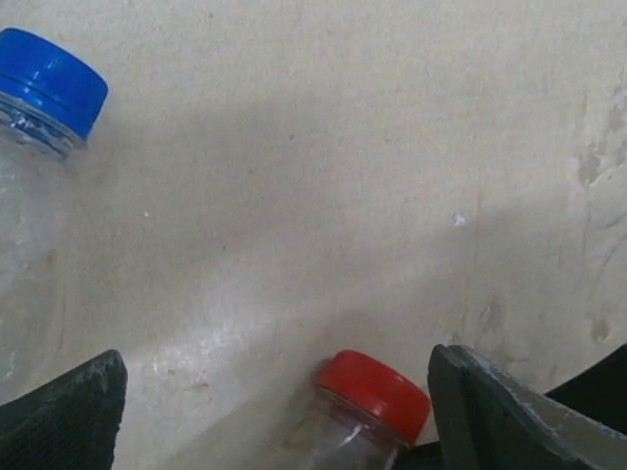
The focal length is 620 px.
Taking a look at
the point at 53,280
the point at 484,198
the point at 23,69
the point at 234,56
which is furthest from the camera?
the point at 484,198

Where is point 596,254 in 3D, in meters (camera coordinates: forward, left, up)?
(0.299, -0.138, -0.009)

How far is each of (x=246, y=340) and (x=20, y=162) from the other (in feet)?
0.321

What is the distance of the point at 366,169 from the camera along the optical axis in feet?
0.779

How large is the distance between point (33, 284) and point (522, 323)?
20.7 centimetres

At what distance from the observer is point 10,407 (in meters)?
0.101

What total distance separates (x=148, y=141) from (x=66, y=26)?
4.1cm

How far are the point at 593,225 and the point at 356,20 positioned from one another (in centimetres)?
15.5

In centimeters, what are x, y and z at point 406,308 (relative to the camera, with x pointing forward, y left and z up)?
(25.1, -3.8, -3.0)

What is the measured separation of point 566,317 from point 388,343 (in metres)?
0.101

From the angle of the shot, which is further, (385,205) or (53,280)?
(385,205)

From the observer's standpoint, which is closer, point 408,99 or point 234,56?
point 234,56

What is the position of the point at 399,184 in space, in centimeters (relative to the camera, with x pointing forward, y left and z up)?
(24.5, -3.4, 2.0)

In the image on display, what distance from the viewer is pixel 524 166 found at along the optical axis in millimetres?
273

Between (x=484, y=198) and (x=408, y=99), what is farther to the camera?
(x=484, y=198)

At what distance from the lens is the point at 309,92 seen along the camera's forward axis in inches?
8.82

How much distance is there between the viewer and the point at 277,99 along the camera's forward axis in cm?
21.9

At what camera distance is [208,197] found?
0.211m

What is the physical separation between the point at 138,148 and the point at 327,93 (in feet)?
0.234

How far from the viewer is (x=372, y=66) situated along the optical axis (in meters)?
0.235

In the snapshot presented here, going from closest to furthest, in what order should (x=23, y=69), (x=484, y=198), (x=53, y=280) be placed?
1. (x=23, y=69)
2. (x=53, y=280)
3. (x=484, y=198)

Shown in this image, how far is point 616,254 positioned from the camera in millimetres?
305

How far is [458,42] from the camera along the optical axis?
0.252 m
